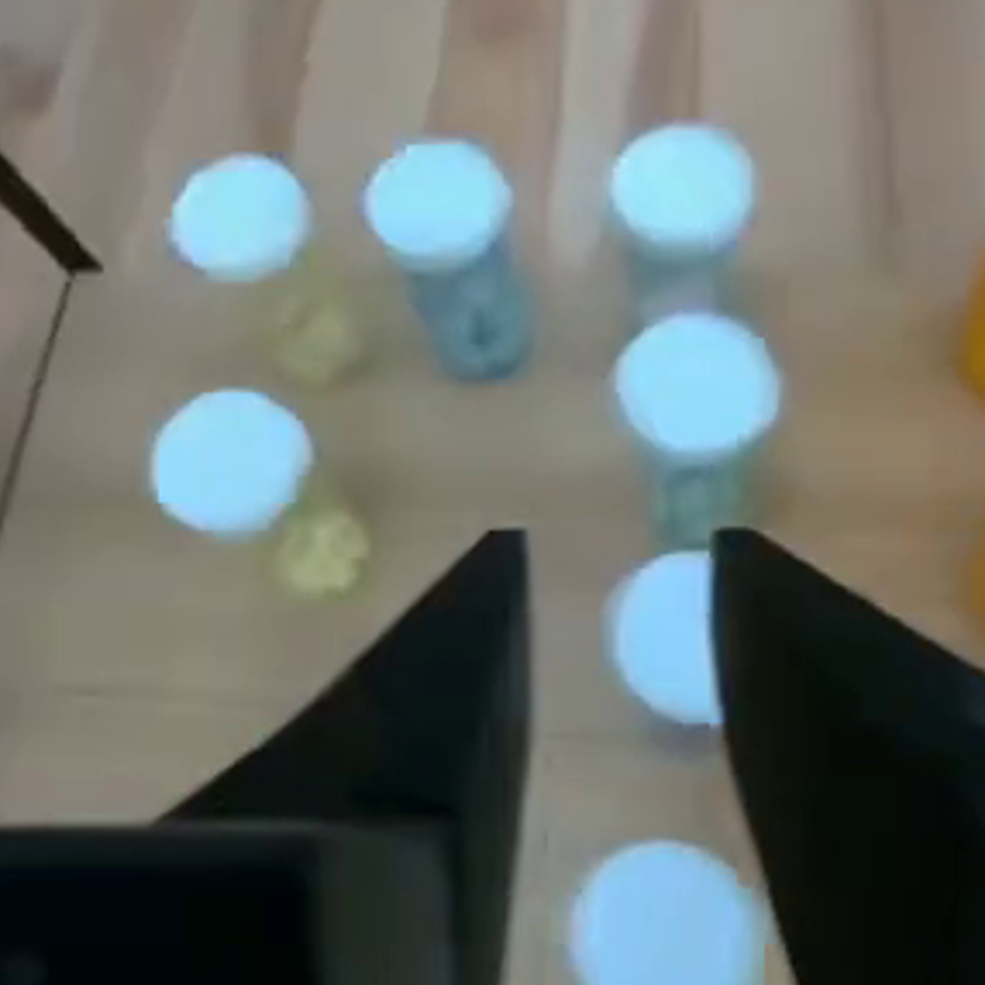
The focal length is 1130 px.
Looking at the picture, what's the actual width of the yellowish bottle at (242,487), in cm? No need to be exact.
2 cm

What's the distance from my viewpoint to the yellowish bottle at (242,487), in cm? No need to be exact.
20 cm

